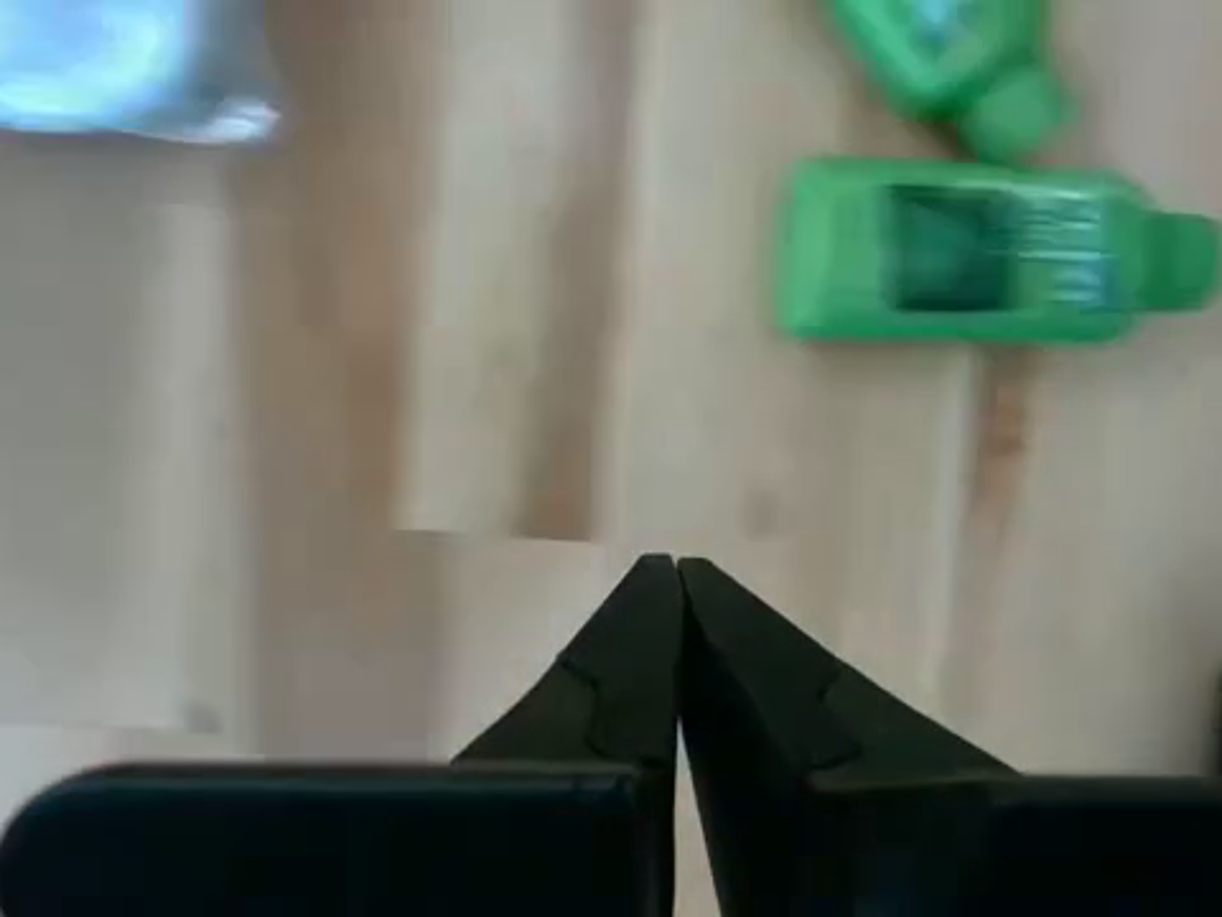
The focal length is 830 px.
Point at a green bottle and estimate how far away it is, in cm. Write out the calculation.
Location: (933, 250)
Endpoints: (1001, 339), (1004, 169)
Span in pixels = sqrt((1004 - 1001)^2 + (339 - 169)^2) = 170 px
Physical span: about 3.6 cm
Distance from the camera = focal length * physical span / span in pixels = 830 * 3.6 / 170 = 17.6 cm
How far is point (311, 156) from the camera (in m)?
0.17
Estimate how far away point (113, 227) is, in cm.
17.0
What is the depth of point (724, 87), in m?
0.19
